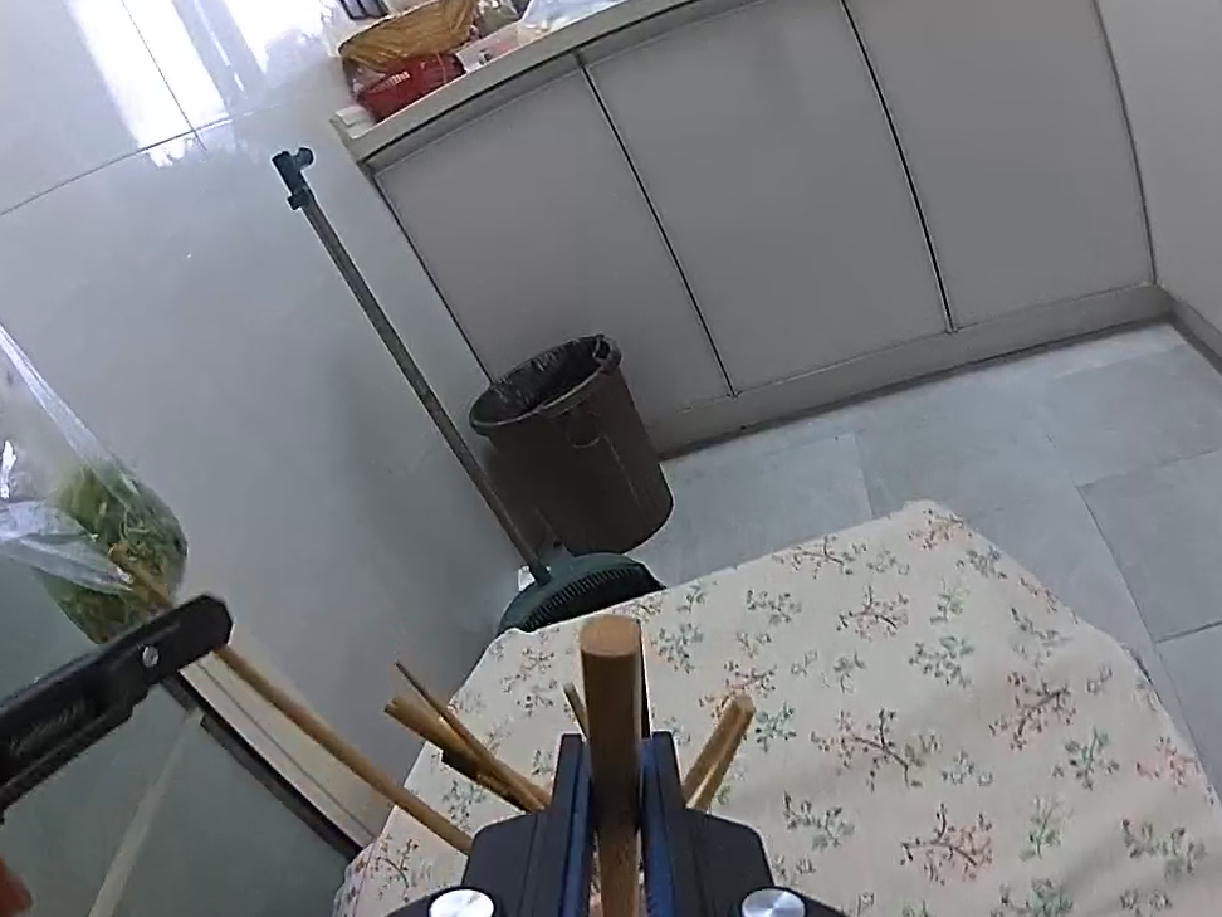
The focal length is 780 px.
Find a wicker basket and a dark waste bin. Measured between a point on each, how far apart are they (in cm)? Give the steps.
Wicker basket: at (431, 30), depth ≈ 105.0 cm
Dark waste bin: at (565, 428), depth ≈ 111.9 cm
Offset in the image plane ≈ 74.2 cm
Depth offset = 111.9 − 105.0 = 6.9 cm
Distance = √(offset in the image plane² + depth offset²) = √(74.2² + 6.9²) = 74.5 cm
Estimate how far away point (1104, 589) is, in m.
0.78
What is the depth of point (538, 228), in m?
1.18
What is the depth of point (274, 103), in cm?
92.9
